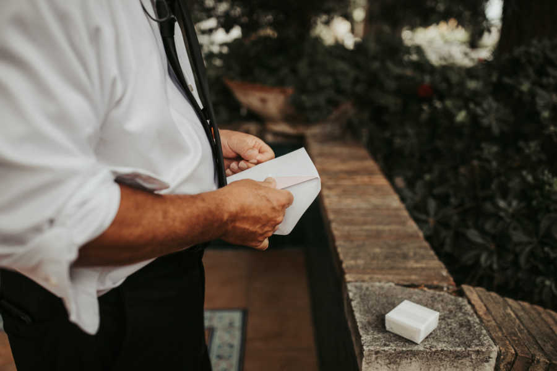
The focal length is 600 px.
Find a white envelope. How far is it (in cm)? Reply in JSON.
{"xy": [289, 180], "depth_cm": 78.6}
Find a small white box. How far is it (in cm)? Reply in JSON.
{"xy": [411, 321], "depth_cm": 86.7}
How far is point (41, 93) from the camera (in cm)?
56.6
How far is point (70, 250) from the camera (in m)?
0.583
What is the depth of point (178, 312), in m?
0.775
